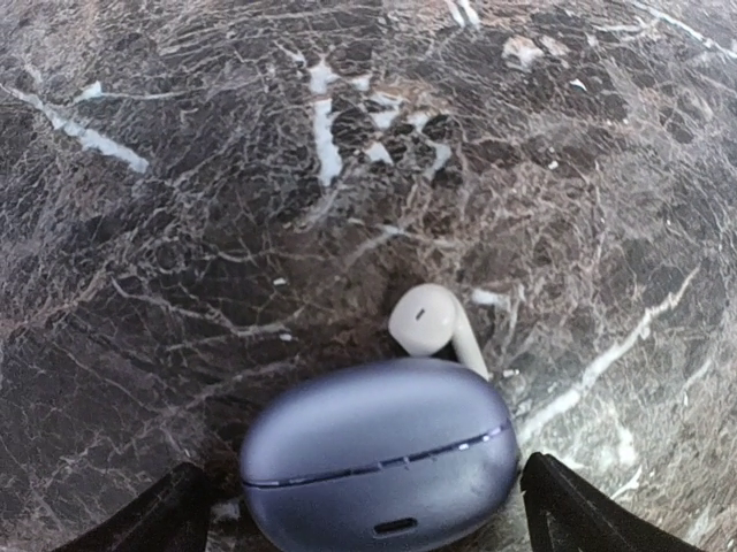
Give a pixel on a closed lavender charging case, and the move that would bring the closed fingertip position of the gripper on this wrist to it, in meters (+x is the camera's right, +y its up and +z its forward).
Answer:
(380,453), offset (0.002, 0.018, -0.017)

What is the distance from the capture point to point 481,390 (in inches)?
3.16

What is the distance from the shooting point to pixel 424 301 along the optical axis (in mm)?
93

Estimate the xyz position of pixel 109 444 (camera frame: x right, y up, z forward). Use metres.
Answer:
(-0.074, -0.050, 0.095)

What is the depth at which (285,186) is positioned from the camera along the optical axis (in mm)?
102

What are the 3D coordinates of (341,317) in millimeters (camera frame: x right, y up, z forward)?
(-4, -10, 100)

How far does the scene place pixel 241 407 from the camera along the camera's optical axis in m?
0.097

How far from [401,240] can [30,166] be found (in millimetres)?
127

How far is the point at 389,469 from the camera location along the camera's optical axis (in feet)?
0.244

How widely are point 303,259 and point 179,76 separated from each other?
0.233 feet

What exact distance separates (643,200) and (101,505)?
0.203 meters

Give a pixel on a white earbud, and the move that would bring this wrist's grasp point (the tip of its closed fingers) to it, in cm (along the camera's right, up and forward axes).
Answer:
(432, 321), offset (1.5, 4.4, 0.0)

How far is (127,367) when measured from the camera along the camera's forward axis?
9.7cm

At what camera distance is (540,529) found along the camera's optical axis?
76mm

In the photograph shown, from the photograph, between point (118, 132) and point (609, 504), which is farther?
point (118, 132)

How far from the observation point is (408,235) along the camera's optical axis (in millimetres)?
102

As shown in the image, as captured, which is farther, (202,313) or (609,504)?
(202,313)
